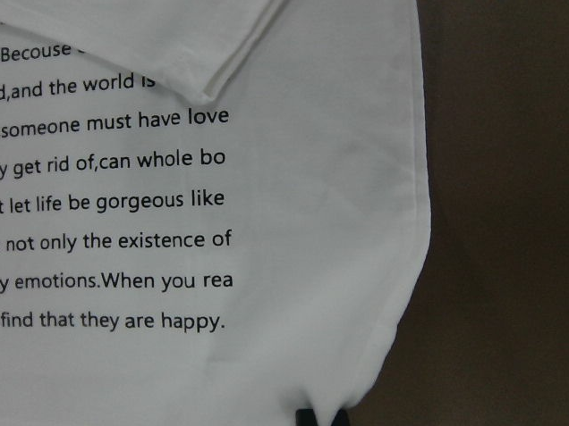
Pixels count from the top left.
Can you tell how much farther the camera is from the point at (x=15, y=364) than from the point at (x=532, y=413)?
Depth-wise, the point at (x=15, y=364) exceeds the point at (x=532, y=413) by 1.3 inches.
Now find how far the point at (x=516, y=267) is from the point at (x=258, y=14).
Measured in 3D, the distance from the point at (x=258, y=14) to the point at (x=516, y=267) is 7.3 inches.
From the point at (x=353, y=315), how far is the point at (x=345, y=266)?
The Euclidean distance from the point at (x=353, y=315) to the point at (x=345, y=266) measures 1.0 inches.
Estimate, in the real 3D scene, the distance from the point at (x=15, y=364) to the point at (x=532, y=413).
From the point at (x=15, y=364) to the point at (x=532, y=413) it is 11.0 inches.
